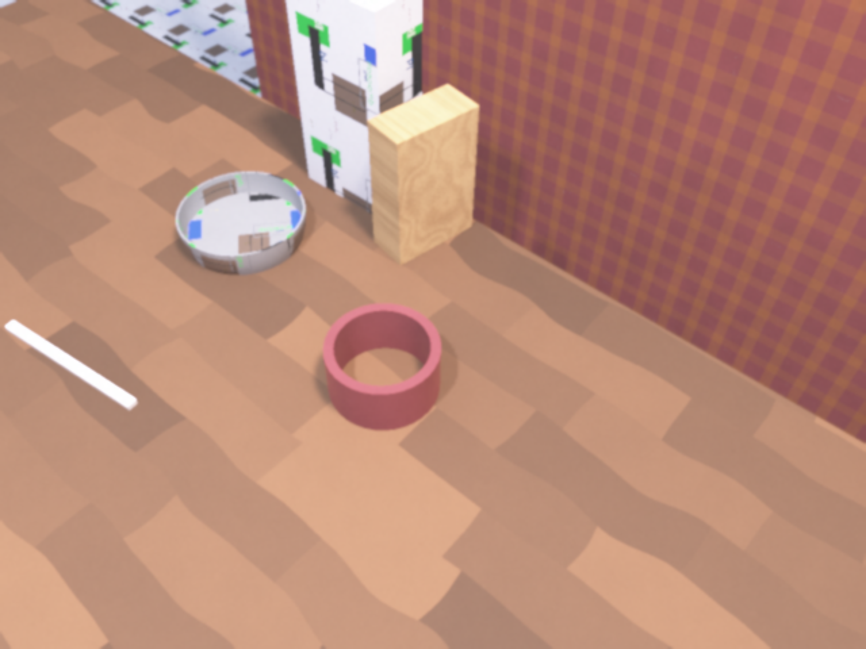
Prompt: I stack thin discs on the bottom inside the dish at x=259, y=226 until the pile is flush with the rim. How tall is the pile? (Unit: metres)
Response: 0.023 m.

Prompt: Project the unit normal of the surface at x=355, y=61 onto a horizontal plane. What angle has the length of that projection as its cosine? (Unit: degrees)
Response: 0°.

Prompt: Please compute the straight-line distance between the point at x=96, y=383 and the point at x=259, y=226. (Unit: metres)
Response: 0.216 m.

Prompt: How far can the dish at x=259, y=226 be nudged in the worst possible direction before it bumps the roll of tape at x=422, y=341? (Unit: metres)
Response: 0.122 m.

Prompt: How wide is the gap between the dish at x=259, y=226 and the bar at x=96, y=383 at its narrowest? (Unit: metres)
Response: 0.139 m.

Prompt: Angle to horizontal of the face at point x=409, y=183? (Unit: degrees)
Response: 90°.

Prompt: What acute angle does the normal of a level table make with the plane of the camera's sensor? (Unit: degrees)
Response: 49°.

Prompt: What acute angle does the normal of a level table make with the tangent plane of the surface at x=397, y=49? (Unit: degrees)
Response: 0°.

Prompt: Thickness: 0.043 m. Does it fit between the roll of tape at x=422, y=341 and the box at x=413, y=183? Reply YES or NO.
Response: YES.

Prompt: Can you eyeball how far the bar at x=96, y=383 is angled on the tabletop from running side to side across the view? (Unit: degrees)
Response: 34°.

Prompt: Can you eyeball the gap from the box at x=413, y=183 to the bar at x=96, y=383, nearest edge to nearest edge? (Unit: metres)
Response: 0.260 m.

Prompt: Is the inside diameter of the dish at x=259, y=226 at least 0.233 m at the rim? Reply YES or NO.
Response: NO.

